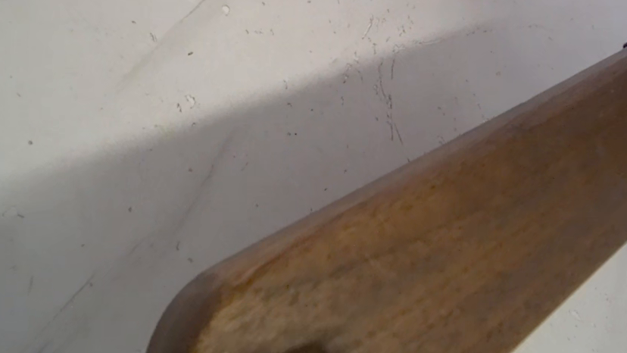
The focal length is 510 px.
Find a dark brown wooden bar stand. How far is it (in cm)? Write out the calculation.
Location: (450, 232)
Edges: (360, 188), (514, 349)
Span in the image = √((514 − 360)² + (349 − 188)²) = 223 px
Actual span ≈ 5.2 cm
Depth = focal length × actual span ÷ span in the image = 510 × 5.2 ÷ 223 = 11.9 cm
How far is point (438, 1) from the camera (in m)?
0.317
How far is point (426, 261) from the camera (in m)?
0.119
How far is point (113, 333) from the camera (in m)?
0.167
